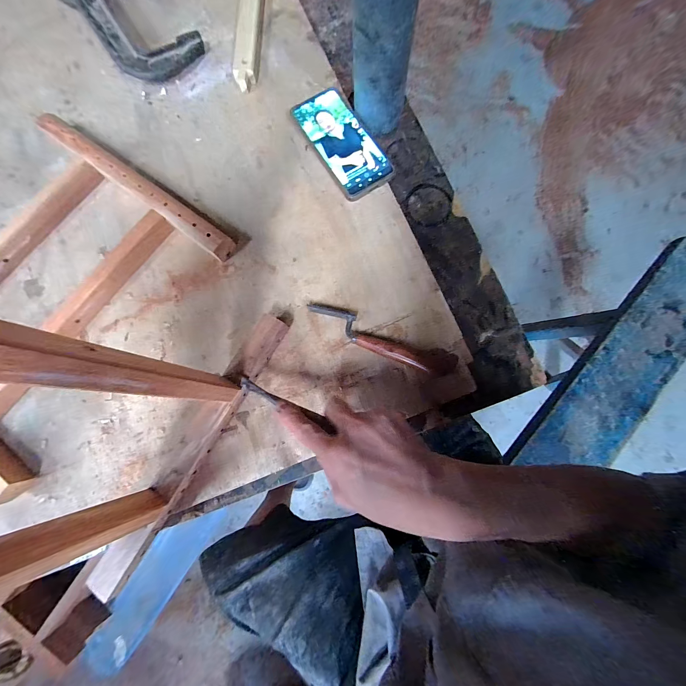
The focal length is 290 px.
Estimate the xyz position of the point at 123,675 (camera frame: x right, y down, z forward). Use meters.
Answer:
(-0.683, 1.033, 0.909)

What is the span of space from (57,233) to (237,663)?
1.257 metres

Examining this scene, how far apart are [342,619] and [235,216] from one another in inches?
24.06

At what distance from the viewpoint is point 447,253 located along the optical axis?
403 millimetres

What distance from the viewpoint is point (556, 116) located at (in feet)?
4.285

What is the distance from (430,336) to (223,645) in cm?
122.1

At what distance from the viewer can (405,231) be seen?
0.392 m

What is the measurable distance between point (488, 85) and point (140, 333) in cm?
167.5

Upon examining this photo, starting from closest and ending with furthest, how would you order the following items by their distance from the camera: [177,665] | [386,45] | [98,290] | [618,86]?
[386,45]
[98,290]
[177,665]
[618,86]

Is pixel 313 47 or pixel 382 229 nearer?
pixel 382 229

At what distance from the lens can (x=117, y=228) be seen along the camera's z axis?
404mm

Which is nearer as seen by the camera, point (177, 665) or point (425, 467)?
point (425, 467)

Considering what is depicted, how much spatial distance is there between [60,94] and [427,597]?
32.89 inches

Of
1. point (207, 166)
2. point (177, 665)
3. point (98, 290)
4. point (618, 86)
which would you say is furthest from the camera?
point (618, 86)

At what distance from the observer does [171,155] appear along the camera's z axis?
16.50 inches

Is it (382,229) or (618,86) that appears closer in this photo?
(382,229)

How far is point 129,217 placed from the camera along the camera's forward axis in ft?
1.350

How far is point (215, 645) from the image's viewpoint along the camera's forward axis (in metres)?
0.927

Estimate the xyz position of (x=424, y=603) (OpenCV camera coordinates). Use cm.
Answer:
(8.9, 28.6, 32.2)

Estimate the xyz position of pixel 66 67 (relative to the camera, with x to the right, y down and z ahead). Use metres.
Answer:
(-0.420, -0.419, 0.444)

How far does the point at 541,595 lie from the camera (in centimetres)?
20.1

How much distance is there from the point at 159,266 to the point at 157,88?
0.939 ft

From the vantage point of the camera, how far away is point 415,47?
1.260 m
